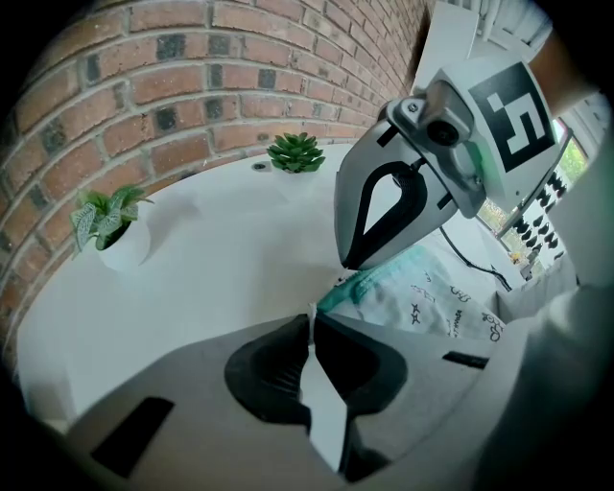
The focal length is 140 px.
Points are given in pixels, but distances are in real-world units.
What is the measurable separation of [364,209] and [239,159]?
12.14 inches

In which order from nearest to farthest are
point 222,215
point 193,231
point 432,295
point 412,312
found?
point 412,312, point 432,295, point 193,231, point 222,215

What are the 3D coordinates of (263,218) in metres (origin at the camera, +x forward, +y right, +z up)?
(0.174, -0.056, 0.032)

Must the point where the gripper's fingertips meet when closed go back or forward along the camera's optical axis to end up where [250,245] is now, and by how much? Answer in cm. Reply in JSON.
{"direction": "forward", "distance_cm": 3.6}

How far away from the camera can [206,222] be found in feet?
0.509

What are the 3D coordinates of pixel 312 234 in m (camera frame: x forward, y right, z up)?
(0.169, 0.004, 0.011)

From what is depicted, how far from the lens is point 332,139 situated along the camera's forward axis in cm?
47.0

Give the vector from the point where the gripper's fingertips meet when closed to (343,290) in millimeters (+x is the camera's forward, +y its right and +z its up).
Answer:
(6, 21, 15)

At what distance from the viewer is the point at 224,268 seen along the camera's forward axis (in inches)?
4.92

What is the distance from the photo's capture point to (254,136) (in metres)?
0.269

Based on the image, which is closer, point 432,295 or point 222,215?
point 432,295

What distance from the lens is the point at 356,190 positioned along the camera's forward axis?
0.320 ft

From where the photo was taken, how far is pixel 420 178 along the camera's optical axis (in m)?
0.084

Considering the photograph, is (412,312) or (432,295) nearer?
(412,312)

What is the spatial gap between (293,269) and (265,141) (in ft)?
1.069

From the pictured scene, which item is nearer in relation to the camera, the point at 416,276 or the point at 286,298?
the point at 286,298

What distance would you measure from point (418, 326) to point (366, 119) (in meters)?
0.826

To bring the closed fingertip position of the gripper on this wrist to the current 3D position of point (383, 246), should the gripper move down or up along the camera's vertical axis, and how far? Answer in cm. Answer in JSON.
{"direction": "up", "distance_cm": 5.1}

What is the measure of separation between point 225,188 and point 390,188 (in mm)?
338

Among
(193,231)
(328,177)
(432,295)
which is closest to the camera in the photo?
(432,295)

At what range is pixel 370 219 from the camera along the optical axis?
20.8 centimetres

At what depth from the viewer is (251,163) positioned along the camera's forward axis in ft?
0.894

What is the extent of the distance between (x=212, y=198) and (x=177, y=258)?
10.6 cm

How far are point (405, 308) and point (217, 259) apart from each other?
176mm

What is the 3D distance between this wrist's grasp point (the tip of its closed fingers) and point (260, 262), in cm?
7.0

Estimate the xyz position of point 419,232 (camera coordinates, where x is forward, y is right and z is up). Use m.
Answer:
(0.100, 0.089, 0.009)

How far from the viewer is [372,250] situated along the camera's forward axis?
0.114 m
